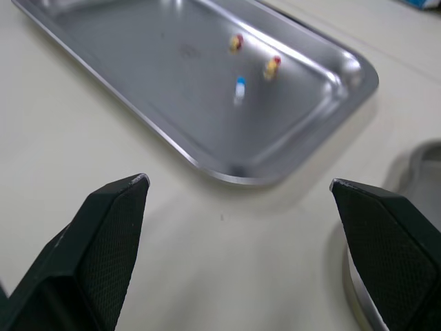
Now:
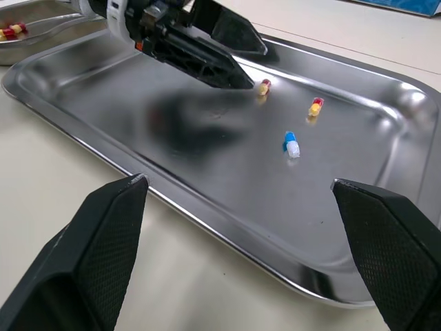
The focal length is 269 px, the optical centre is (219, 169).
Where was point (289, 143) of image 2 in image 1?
[237, 84]
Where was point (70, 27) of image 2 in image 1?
out of view
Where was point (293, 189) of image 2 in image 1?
[232, 118]
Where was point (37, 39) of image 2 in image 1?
out of view
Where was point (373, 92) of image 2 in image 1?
[325, 59]
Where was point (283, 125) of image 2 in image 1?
[242, 73]
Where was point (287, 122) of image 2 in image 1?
[246, 71]
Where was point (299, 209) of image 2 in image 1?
[232, 131]
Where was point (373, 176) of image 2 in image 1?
[298, 120]
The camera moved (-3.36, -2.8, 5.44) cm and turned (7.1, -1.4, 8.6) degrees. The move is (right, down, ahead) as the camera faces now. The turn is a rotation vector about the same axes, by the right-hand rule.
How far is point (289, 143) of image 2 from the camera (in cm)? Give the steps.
Match in image 1: (237, 84)
Lens distortion: small
Corrected for the turn = (237, 84) rotated by (-7.1, 1.4, -8.6) degrees = (233, 117)
Shift in x = 233 - 289 = -56 px
Pixels from centre = 233 - 219 = 14 px
Depth = (focal length · move right - pixels from centre · move ahead) / shift = (269 · (-3.36) - 14 · 5.44) / (-56) = (-903.84 - 76.16) / (-56) = -980 / (-56) = 17.5 cm
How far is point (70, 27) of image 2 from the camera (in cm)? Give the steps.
Match in image 1: out of view, so can't triangulate
Depth ≈ 27.9 cm
